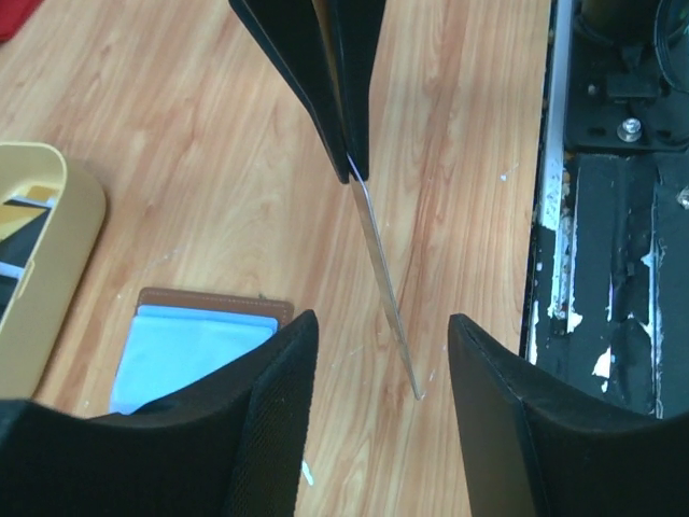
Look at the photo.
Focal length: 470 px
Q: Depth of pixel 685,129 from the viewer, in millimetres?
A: The camera is separated from pixel 685,129 by 253 millimetres.
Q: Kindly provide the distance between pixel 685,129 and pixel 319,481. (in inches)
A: In the real scene, pixel 685,129 and pixel 319,481 are separated by 11.3 inches, point to point.
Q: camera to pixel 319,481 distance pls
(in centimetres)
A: The distance between the lens and pixel 319,481 is 24.4 centimetres.
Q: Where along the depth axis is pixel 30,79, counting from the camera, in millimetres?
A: Pixel 30,79 sits 436 millimetres from the camera.
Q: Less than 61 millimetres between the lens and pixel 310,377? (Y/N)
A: N.
